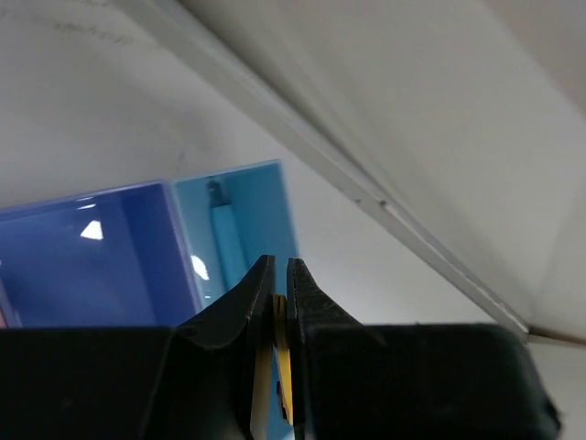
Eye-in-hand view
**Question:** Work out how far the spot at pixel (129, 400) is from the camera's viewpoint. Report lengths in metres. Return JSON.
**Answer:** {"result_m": 0.030}

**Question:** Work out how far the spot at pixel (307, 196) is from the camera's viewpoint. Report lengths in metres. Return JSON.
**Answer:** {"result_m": 0.337}

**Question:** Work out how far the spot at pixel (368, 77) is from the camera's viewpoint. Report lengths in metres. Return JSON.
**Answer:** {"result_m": 0.278}

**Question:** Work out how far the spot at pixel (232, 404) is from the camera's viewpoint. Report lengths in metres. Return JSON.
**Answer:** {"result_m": 0.061}

